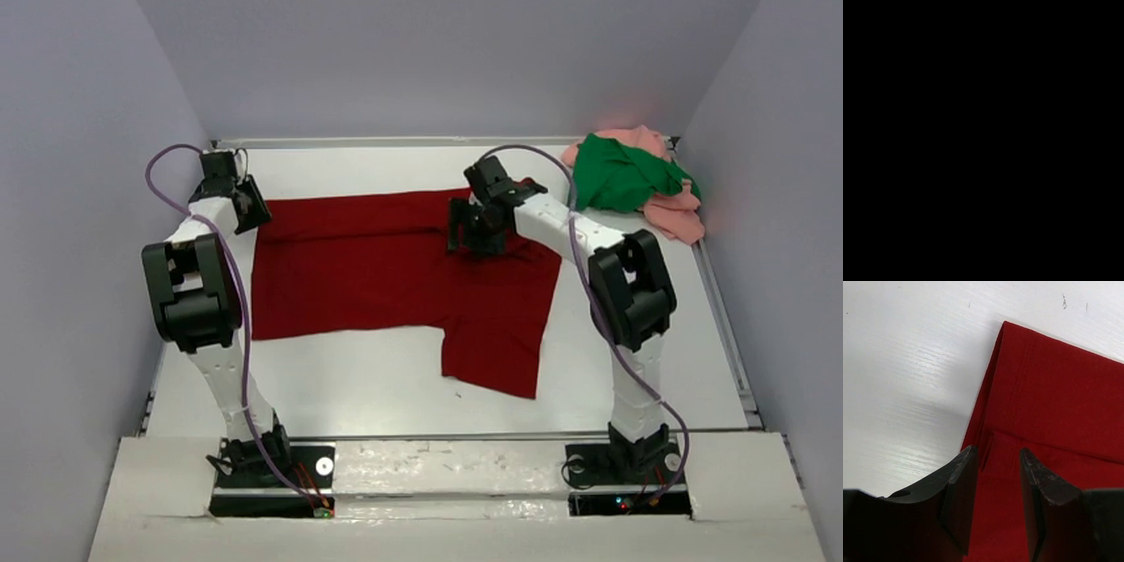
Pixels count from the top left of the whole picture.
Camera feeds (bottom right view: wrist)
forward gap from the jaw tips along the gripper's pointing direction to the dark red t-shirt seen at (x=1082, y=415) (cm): 4.7
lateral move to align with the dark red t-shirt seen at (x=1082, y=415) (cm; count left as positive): -7.0
